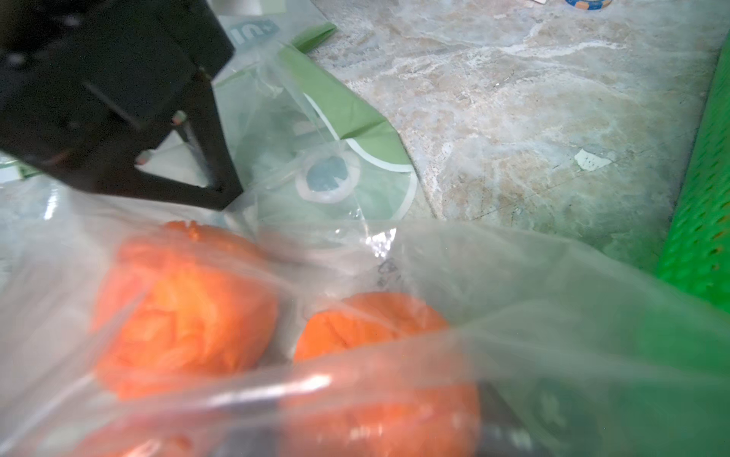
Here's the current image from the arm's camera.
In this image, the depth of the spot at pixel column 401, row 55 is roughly 21 centimeters.
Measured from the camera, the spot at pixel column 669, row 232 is 13 centimeters away.
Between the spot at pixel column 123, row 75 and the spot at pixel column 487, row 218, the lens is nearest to the spot at pixel column 123, row 75.
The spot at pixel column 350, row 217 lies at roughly 16 centimeters from the camera.
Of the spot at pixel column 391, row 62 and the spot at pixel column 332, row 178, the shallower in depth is the spot at pixel column 332, row 178.
